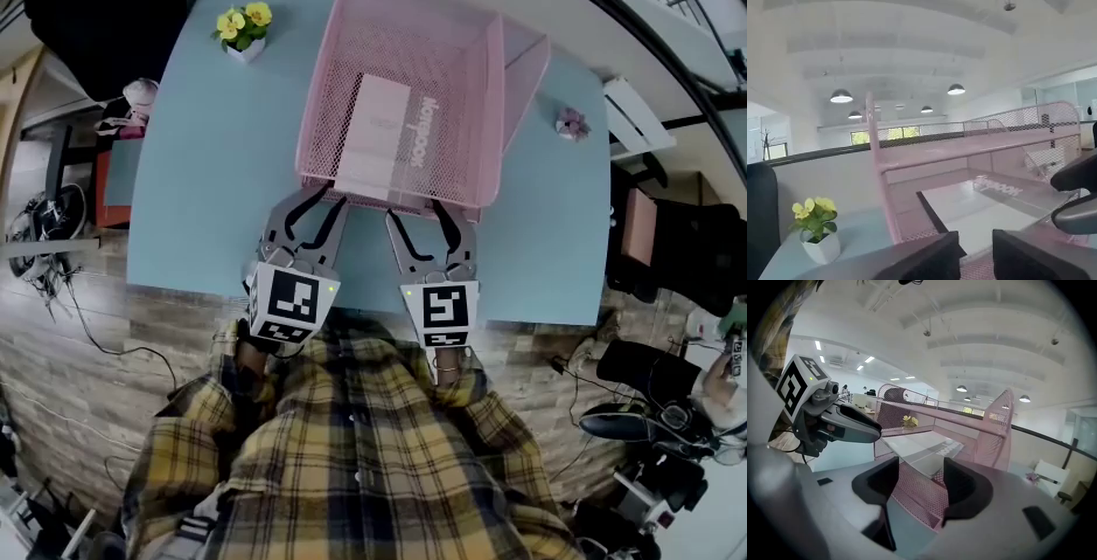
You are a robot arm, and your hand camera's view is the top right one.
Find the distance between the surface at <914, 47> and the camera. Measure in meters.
3.82
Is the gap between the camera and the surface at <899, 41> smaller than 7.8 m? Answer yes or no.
Yes.
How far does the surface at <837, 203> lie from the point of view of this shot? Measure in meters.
0.62
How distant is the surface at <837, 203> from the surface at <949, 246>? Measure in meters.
0.67
